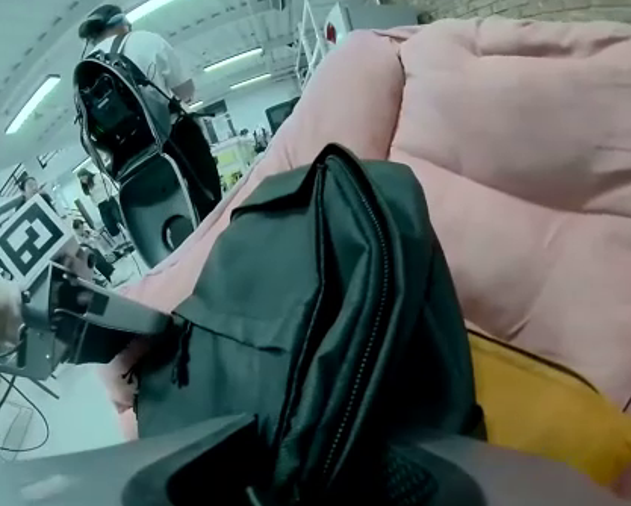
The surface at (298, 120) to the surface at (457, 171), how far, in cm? 22.3
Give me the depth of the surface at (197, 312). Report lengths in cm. 17.9
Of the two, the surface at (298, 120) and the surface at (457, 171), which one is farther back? surface at (298, 120)
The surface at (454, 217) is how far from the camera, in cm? 23.9
